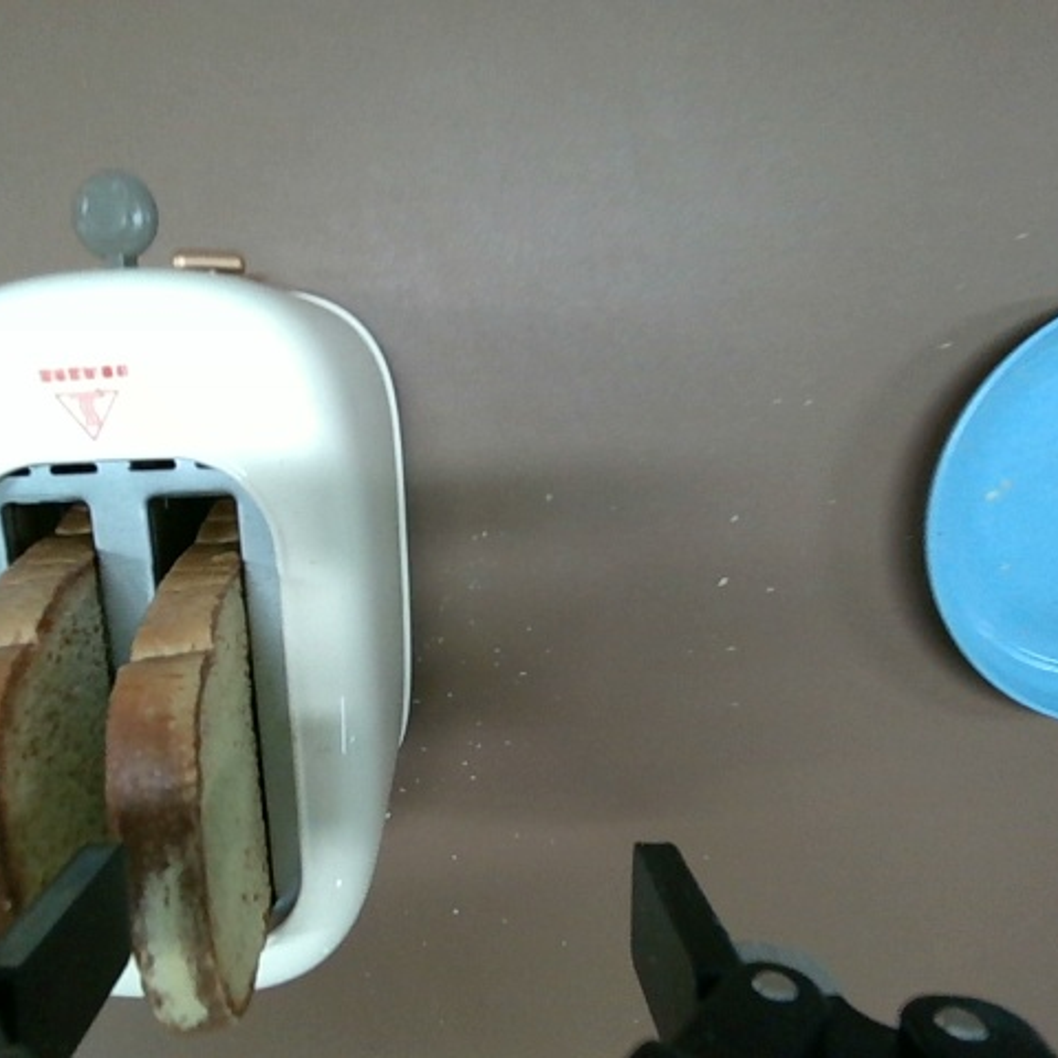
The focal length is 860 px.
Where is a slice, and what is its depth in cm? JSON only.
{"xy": [5, 717], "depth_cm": 18.2}
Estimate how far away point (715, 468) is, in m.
0.389
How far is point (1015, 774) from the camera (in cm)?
41.7
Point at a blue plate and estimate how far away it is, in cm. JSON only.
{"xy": [1030, 534], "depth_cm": 38.2}
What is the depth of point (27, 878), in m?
0.187
